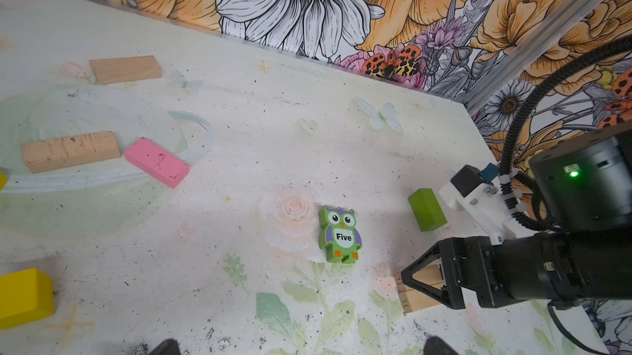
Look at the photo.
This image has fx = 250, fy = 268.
0.01 m of clearance, enough for the pink bar? Reply YES or NO.
Answer: NO
